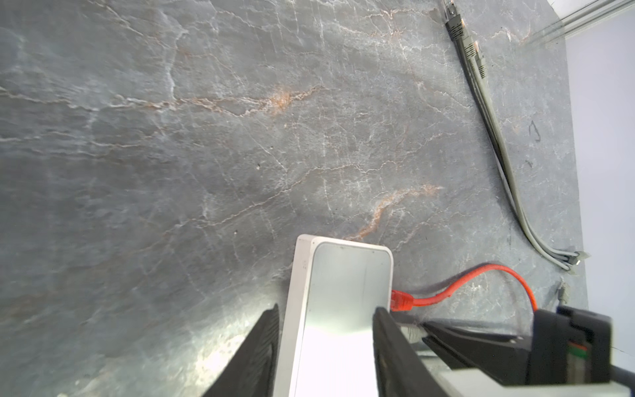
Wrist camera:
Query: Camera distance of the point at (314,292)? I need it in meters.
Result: The point at (314,292) sits about 0.117 meters away.
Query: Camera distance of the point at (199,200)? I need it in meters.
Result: The point at (199,200) sits about 0.124 meters away.
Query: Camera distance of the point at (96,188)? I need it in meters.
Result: The point at (96,188) sits about 0.104 meters away.
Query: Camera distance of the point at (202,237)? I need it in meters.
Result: The point at (202,237) sits about 0.124 meters away.
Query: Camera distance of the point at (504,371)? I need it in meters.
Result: The point at (504,371) sits about 0.138 meters away.
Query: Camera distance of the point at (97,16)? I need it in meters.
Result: The point at (97,16) sits about 0.108 meters away.
